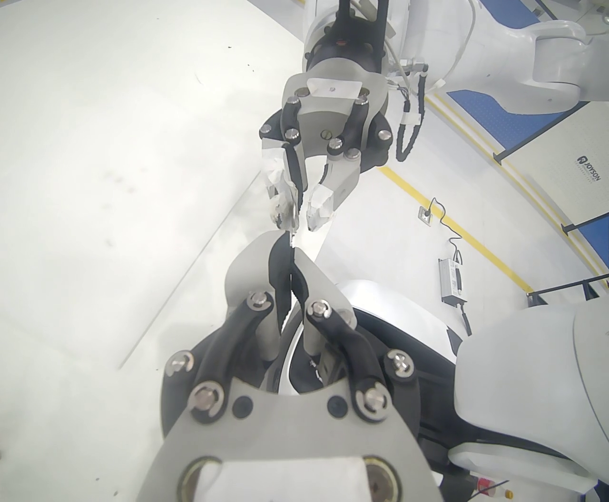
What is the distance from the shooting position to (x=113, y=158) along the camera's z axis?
25.0cm

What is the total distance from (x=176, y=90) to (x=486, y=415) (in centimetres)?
65.4

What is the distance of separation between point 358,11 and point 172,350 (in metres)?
0.323

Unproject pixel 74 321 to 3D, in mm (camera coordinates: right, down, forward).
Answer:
(-193, 62, 187)

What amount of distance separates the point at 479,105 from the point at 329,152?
3.375 metres

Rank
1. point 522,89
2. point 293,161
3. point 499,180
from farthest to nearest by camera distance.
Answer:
point 499,180 → point 522,89 → point 293,161

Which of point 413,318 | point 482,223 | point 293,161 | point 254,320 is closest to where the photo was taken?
point 254,320

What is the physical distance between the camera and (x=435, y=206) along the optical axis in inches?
66.27

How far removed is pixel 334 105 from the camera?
14.7 centimetres

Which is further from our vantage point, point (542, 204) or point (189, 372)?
point (542, 204)

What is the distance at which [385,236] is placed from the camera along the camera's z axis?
134.6 cm

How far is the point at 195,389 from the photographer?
0.064 m

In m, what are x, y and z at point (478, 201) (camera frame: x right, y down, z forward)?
(1.690, -0.452, 2.028)

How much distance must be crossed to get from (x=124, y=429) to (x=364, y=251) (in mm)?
1196

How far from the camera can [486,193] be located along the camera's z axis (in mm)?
2181

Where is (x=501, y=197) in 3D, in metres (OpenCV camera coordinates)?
(2.205, -0.575, 2.320)

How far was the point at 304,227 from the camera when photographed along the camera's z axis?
0.335 m

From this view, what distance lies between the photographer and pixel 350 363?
73 mm

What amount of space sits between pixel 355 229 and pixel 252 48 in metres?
0.981

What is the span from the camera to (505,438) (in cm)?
28.4

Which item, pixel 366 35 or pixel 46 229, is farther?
pixel 46 229

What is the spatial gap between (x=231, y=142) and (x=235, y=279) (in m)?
0.298
